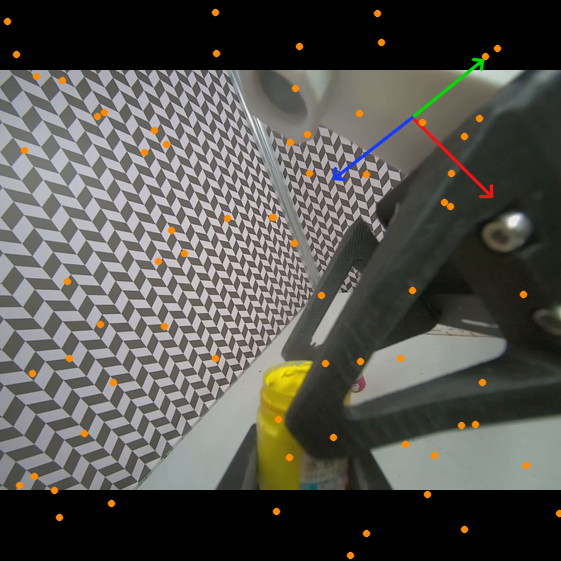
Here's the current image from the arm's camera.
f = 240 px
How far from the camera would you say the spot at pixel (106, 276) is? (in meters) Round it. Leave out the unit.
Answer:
0.45
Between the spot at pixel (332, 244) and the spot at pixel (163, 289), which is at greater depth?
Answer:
spot at pixel (332, 244)
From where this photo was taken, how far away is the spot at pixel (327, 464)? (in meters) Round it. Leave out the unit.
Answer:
0.07
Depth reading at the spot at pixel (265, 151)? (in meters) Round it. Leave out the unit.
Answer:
0.75
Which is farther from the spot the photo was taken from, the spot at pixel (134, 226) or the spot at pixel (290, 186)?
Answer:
spot at pixel (290, 186)
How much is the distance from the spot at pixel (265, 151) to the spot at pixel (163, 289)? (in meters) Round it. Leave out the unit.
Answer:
0.50
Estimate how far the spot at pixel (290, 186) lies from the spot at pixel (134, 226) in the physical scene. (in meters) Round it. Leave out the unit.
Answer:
0.47
